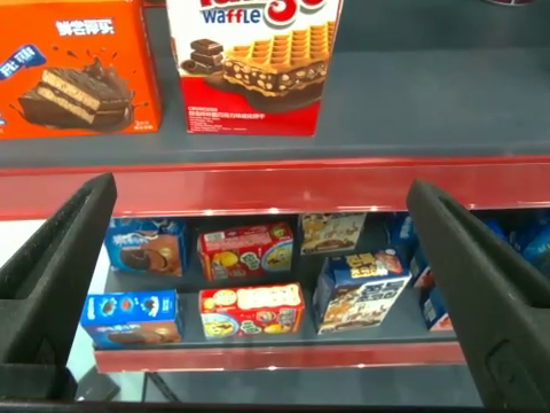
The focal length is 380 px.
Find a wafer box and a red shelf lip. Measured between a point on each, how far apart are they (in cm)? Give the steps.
Wafer box: pixel (252, 45), depth ≈ 23.1 cm
Red shelf lip: pixel (285, 187), depth ≈ 28.3 cm
Gap in the image plane ≈ 8.9 cm
Depth gap = 28.3 − 23.1 = 5.2 cm
Distance = √(gap in the image plane² + depth gap²) = √(8.9² + 5.2²) = 10.3 cm
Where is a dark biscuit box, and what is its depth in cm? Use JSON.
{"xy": [128, 319], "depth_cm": 53.3}
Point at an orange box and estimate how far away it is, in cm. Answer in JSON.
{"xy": [6, 69], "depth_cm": 24.7}
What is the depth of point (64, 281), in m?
0.089
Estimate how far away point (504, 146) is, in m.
0.282
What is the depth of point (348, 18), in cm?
41.5
